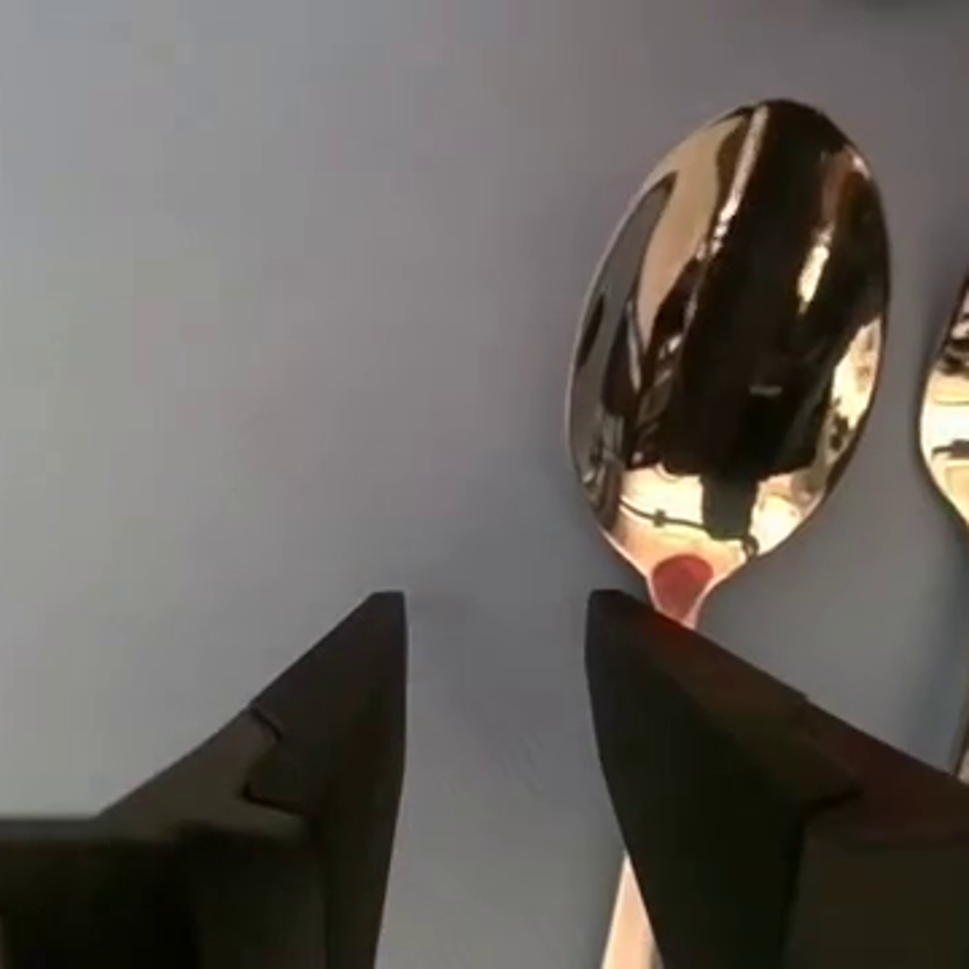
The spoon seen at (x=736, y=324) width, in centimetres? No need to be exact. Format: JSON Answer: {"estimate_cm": 4}
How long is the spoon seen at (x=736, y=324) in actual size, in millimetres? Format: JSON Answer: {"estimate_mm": 54}
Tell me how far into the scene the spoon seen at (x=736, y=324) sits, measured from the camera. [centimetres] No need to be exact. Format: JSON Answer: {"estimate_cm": 10}
